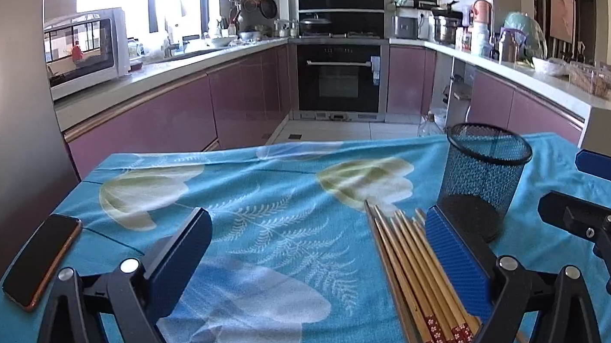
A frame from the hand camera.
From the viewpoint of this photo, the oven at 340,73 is 237.3 cm away.
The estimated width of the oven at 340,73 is 83.5 cm.
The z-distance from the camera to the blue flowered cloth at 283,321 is 15.6 cm.
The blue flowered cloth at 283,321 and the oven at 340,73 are 233.0 cm apart.
